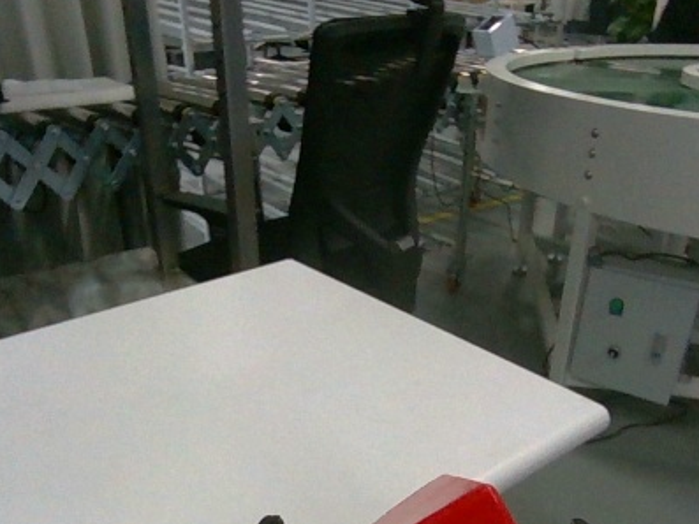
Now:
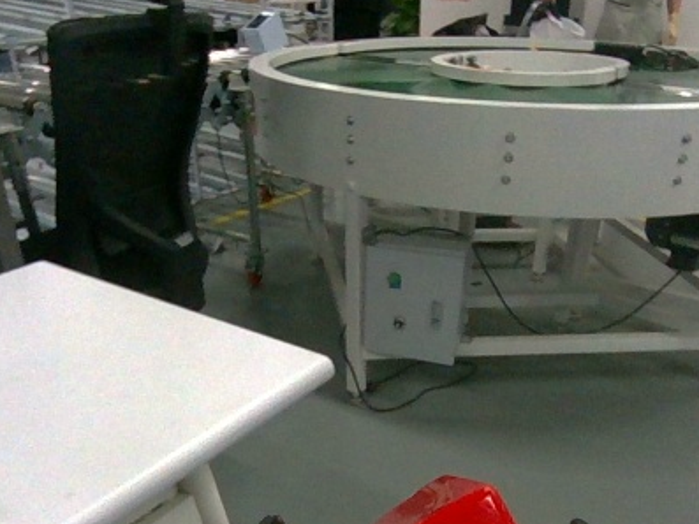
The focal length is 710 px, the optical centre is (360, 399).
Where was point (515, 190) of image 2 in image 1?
out of view
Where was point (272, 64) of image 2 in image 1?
[508, 68]
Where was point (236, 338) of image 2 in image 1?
[495, 368]
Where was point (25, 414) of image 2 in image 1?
[282, 423]
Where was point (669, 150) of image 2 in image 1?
out of view
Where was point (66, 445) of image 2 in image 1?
[324, 466]
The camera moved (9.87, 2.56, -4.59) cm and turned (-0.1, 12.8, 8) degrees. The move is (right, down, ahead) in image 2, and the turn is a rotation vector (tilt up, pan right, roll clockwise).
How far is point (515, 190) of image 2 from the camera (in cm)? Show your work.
In image 1: out of view, so can't triangulate
Estimated depth ≈ 157.0 cm
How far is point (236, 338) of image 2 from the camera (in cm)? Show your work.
In image 1: (495, 368)
Lens distortion: small
With the camera's turn undone = (495, 368) rotated by (0.1, -12.8, -8) degrees = (330, 360)
Parallax in x = 330 - 236 = 94 px
Pixels from centre = 330 - 360 = -30 px
Depth = (focal length · move right - pixels from centre · move ahead) / parallax = (710 · 9.87 - (-30) · (-4.59)) / 94 = (7007.7 - 137.7) / 94 = 6870 / 94 = 73.1 cm
